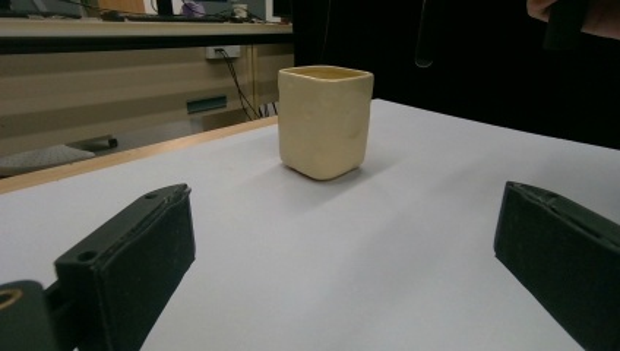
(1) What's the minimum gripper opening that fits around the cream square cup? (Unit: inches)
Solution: 3.8
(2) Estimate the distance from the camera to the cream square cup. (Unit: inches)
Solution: 11.7
